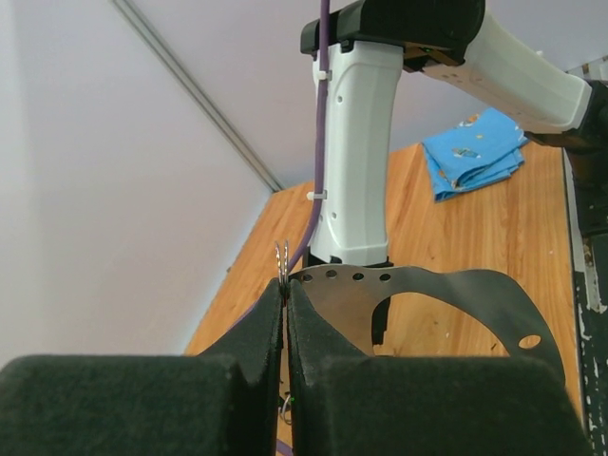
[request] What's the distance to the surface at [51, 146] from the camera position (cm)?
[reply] The camera is 76.7 centimeters from the surface at [51, 146].
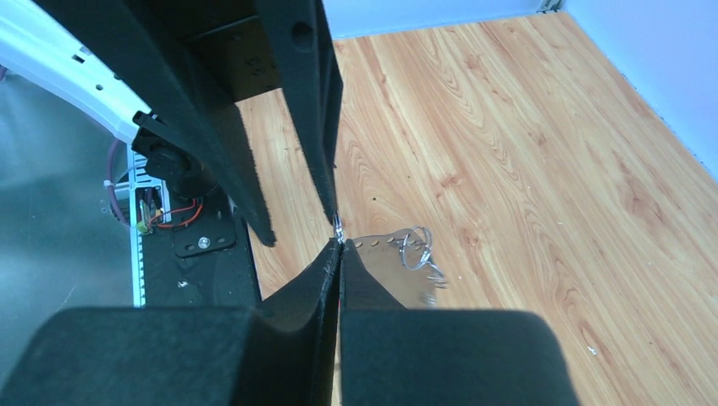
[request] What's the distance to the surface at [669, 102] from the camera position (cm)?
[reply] The camera is 62.5 centimeters from the surface at [669, 102].
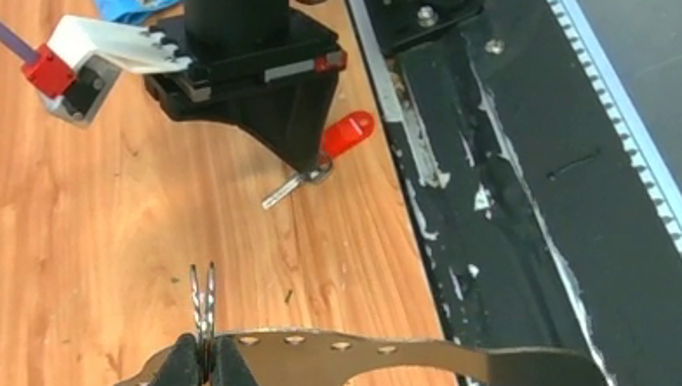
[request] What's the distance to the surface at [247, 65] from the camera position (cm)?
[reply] The camera is 38.5 centimeters from the surface at [247, 65].
